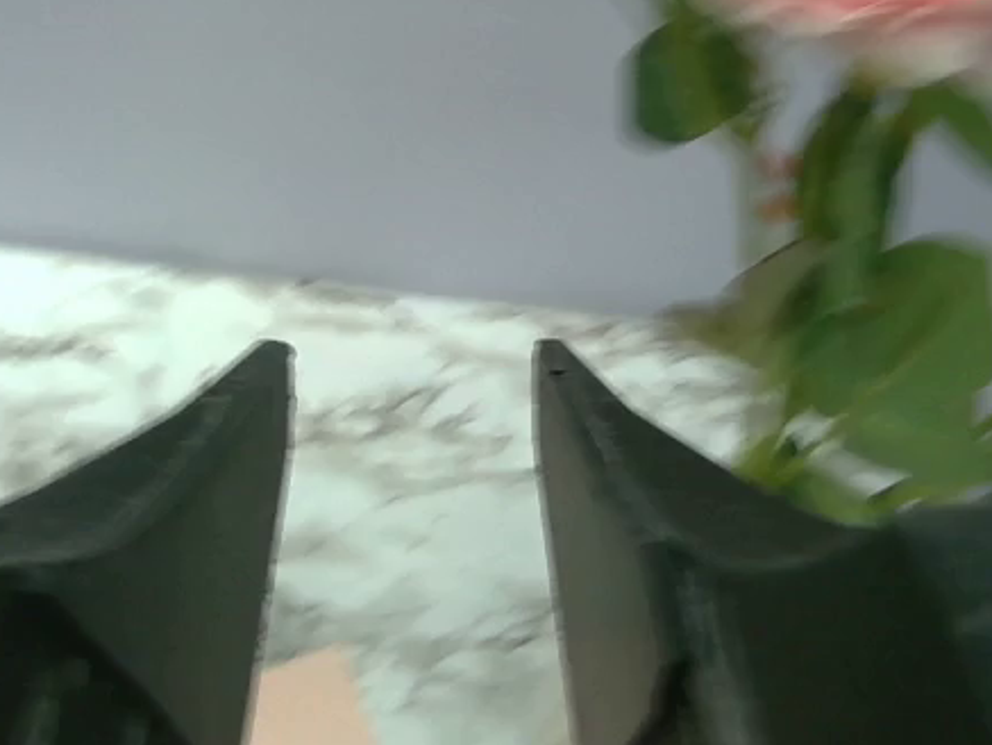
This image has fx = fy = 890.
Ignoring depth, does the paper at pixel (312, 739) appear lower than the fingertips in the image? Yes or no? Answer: yes
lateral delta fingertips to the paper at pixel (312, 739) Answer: left: 6 centimeters
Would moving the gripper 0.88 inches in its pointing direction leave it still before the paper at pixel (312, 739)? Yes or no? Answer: no
